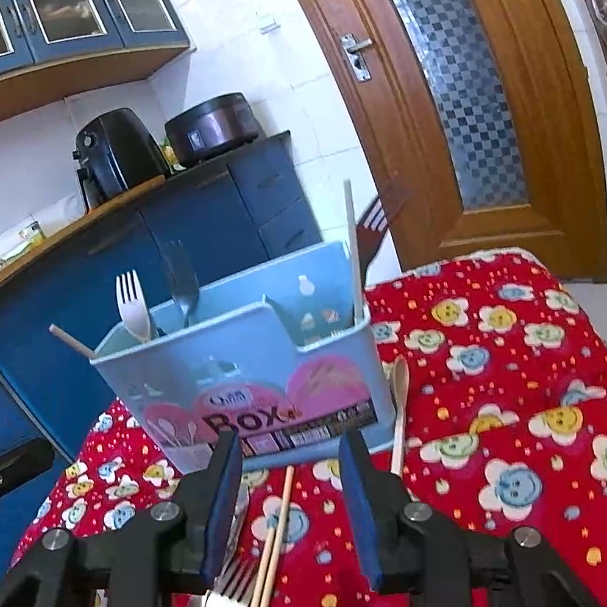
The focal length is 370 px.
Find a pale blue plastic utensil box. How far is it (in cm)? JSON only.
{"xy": [272, 359], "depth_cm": 22.0}
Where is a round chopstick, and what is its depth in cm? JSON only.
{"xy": [288, 481], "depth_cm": 25.1}
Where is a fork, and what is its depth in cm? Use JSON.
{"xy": [227, 604], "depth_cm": 18.9}
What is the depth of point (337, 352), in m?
0.220
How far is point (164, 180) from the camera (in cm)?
81.0
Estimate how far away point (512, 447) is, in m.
0.197
